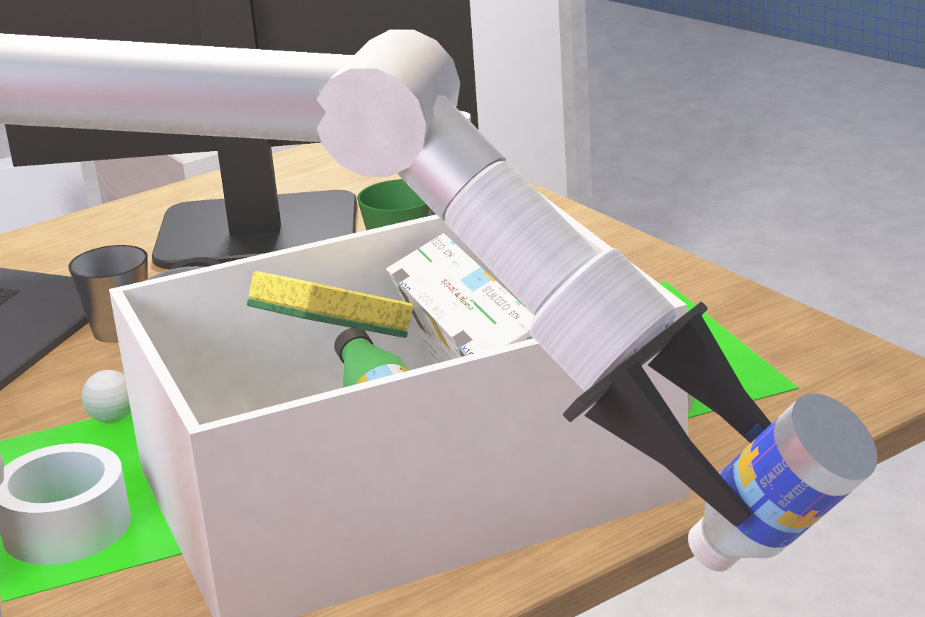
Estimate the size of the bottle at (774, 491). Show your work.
True size ≈ 12.0 cm
Opposite edges: (700, 562), (856, 415)
Size in pixels = √((856 − 700)² + (562 − 415)²) = 214 px
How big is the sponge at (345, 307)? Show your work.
True size ≈ 12.9 cm
Opposite edges: (250, 288), (409, 321)
Size in pixels = √((409 − 250)² + (321 − 288)²) = 162 px
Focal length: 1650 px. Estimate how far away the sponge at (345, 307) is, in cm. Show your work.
Distance = focal length × true size ÷ size in pixels = 1650 × 12.9 ÷ 162 = 131.4 cm
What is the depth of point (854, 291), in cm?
364.6
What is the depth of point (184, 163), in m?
2.971
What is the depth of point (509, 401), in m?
1.200
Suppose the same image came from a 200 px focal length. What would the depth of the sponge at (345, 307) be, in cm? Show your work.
Distance = focal length × true size ÷ size in pixels = 200 × 12.9 ÷ 162 = 15.9 cm
